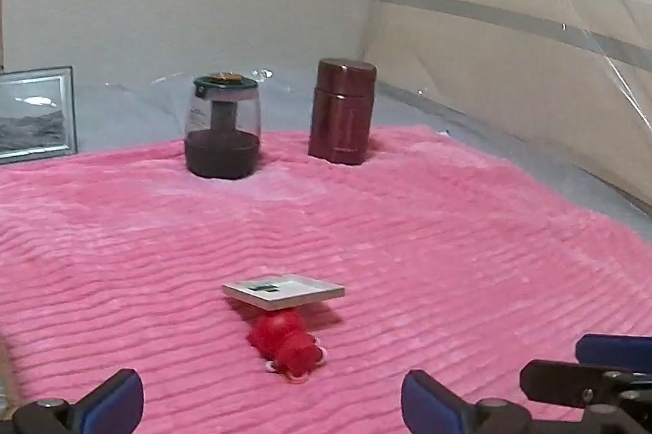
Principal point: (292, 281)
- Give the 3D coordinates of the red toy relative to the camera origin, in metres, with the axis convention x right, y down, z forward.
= (0.015, 0.081, 0.414)
